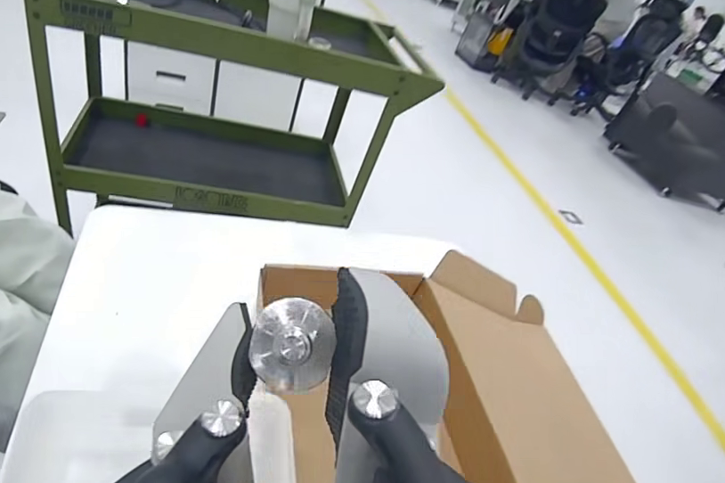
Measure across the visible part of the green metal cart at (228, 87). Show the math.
Physical size: about 74.0 cm
Opposite edges: (36, 91), (442, 84)
Size in the image = sqrt((442 - 36)^2 + (91 - 84)^2) = 406 px
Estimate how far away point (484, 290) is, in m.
0.596
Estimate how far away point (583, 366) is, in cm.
150.5
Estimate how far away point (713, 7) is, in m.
3.053
